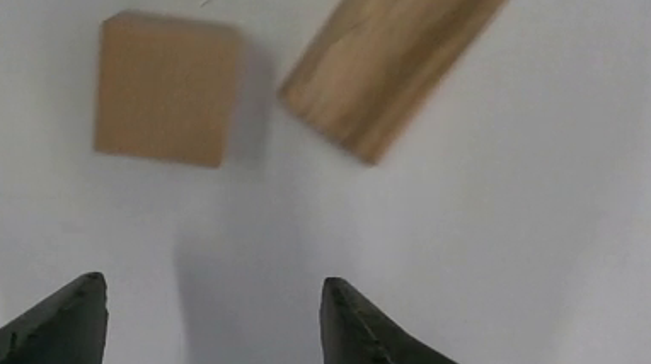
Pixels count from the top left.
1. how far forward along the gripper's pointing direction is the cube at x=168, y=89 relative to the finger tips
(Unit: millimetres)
33
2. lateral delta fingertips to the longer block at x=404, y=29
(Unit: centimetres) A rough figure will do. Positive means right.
+4
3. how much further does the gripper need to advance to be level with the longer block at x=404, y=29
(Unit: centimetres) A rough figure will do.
5
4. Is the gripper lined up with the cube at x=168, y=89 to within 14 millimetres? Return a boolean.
false
